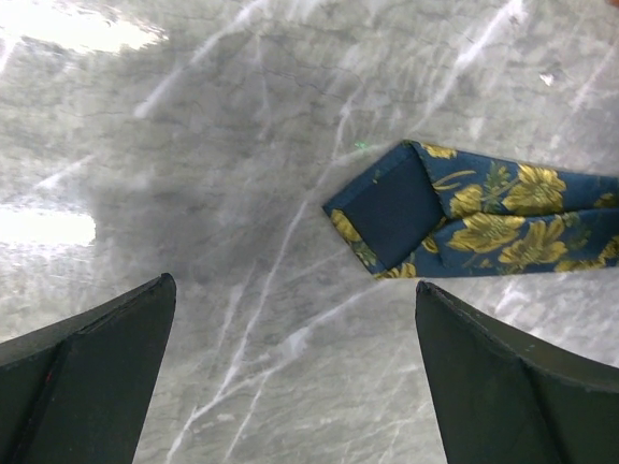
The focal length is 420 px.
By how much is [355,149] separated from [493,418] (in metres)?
0.133

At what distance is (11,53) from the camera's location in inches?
5.61

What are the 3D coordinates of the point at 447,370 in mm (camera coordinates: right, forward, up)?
(38, 115, -38)

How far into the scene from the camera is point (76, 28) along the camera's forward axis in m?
0.146

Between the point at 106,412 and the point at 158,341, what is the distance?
0.110 feet

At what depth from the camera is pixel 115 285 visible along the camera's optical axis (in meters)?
0.179

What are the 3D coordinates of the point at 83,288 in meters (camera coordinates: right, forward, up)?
(-0.095, 0.175, -0.024)

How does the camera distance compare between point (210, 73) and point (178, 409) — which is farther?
point (178, 409)

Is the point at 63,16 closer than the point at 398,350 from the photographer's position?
Yes

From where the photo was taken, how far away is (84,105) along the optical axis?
0.506 ft

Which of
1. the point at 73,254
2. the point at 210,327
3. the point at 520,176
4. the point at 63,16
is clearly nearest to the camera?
the point at 63,16

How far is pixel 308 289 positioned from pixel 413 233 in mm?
60

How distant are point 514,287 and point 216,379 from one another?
0.182 meters

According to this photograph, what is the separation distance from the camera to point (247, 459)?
0.767ft

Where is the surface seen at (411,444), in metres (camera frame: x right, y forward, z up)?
(0.067, 0.273, -0.140)

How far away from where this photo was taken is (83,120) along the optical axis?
0.156 m

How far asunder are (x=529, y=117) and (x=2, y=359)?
0.236 metres

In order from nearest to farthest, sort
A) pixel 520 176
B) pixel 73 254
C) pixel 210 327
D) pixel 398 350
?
pixel 73 254 < pixel 210 327 < pixel 520 176 < pixel 398 350

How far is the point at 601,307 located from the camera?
288mm

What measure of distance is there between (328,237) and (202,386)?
0.098 meters

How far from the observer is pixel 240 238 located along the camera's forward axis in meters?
0.190

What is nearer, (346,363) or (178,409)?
(178,409)

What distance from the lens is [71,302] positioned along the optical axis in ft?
0.576
